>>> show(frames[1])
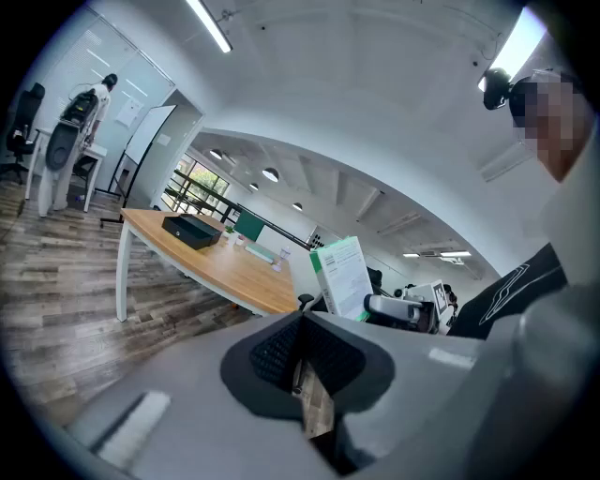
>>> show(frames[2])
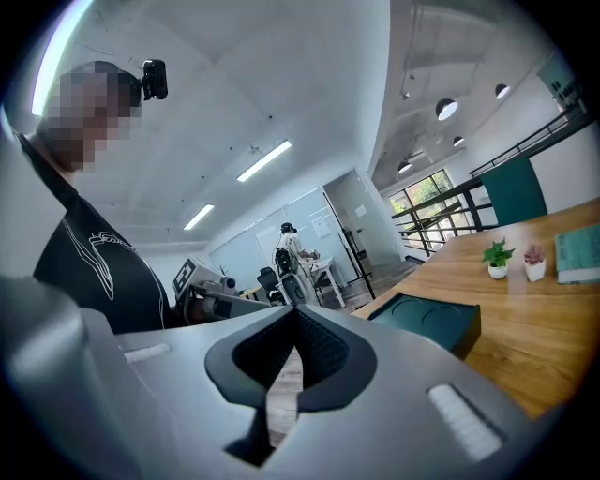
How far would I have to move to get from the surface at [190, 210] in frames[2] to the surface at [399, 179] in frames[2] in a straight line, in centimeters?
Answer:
774 centimetres
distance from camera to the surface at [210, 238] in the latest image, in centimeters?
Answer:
458 centimetres
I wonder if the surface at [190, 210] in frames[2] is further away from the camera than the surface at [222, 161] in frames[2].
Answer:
yes
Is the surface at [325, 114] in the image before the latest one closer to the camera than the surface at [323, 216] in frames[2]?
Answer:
yes
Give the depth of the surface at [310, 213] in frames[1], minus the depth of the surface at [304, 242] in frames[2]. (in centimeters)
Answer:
312 centimetres
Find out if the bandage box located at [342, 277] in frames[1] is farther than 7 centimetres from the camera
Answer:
yes
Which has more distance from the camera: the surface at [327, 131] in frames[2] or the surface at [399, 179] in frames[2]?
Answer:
the surface at [399, 179] in frames[2]
